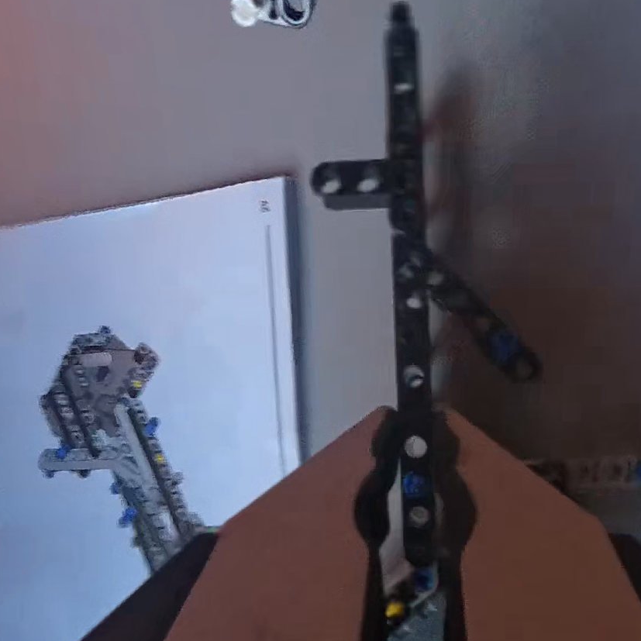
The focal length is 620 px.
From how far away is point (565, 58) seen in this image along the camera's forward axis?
189 mm

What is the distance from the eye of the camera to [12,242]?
0.259 metres

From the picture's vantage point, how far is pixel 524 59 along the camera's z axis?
19.4 centimetres

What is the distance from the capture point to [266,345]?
0.208 metres

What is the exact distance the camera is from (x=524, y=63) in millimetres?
194

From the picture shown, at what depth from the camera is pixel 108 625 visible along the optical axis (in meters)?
0.078

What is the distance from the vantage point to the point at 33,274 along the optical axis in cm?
25.3

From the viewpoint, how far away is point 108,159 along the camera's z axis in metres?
0.249
